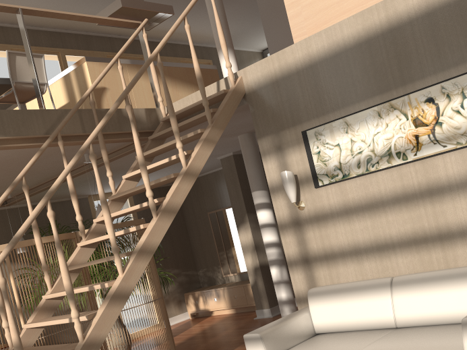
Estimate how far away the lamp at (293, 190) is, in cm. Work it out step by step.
Edge pixels: (286, 170), (300, 210)
Physical span ≈ 35.6 cm
Span in pixels = sqrt((300 - 286)^2 + (210 - 170)^2) = 42 px
Focal length ≈ 600 px
Distance from the camera = focal length * physical span / span in pixels = 600 * 35.6 / 42 = 508.6 cm
